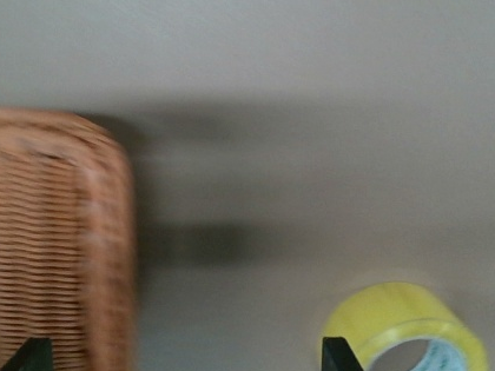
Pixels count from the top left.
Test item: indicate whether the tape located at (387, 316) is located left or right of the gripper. right
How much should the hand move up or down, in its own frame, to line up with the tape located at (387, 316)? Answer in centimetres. 4.9 cm down
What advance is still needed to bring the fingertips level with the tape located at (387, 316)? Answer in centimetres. 14.8 cm
